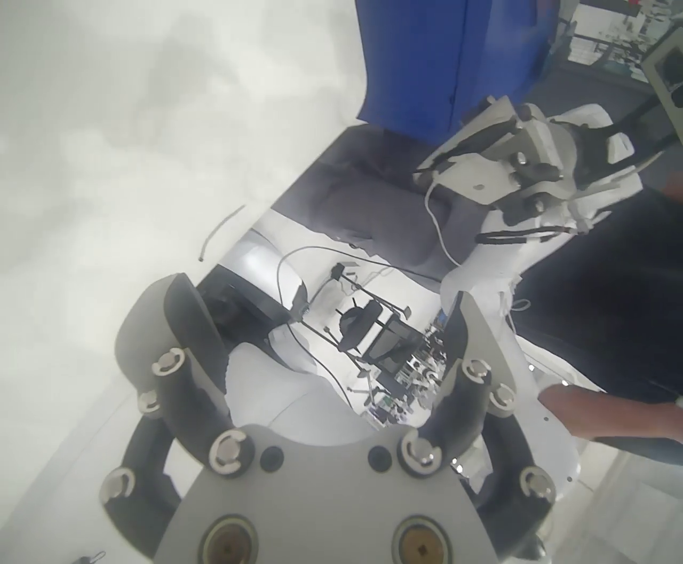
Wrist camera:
From the viewpoint of this photo, point (x=327, y=181) is 70.9 cm away.
Point (x=179, y=256) is at a depth of 31.3 cm.
Seen from the camera, point (x=569, y=186) lies at a depth of 16.7 cm.
The camera depth at point (x=156, y=492) is 6.4 cm.
In this image, the depth of point (x=482, y=65) is roughly 32.2 cm.
Comparing point (x=238, y=110) with point (x=159, y=15), the nearer to the camera is point (x=159, y=15).
